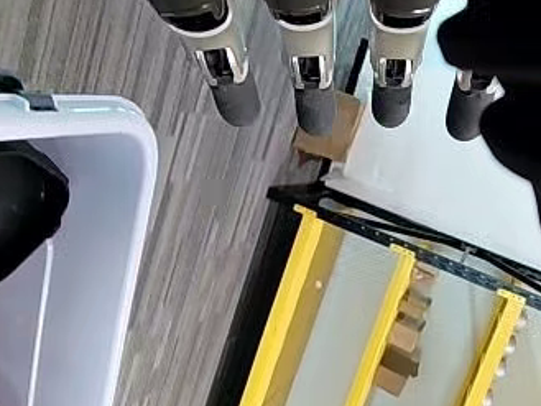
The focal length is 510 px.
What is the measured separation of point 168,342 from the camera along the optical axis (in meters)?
1.257

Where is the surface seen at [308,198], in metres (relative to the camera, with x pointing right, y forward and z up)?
(0.113, 1.508, 0.013)

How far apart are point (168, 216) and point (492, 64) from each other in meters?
1.075

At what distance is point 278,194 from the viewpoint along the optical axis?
57.59 inches

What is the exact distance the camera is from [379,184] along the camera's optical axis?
60.99 inches

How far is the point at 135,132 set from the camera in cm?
42.5

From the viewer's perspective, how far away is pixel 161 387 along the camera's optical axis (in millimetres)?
1301

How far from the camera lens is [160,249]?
1121 mm

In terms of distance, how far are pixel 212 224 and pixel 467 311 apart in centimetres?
86.3

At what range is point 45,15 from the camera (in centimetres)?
78.1

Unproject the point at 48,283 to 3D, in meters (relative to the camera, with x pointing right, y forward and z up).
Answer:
(-0.191, 0.481, -0.072)

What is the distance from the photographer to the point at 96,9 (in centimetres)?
84.0

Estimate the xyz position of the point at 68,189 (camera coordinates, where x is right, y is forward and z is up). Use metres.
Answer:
(-0.158, 0.438, 0.009)

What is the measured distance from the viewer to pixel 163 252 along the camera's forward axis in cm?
112.8
